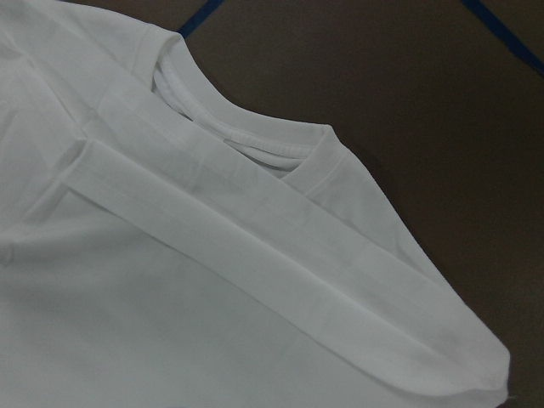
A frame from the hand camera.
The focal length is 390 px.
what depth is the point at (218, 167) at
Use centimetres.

Around 30.8 centimetres.

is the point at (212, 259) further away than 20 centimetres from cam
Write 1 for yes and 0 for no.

1

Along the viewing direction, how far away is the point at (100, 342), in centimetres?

Around 31.3 centimetres.

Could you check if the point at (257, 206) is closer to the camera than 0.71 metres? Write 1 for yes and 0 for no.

1

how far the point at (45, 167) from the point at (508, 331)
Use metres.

Around 0.378 metres.

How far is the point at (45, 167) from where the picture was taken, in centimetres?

Around 32.1 centimetres.

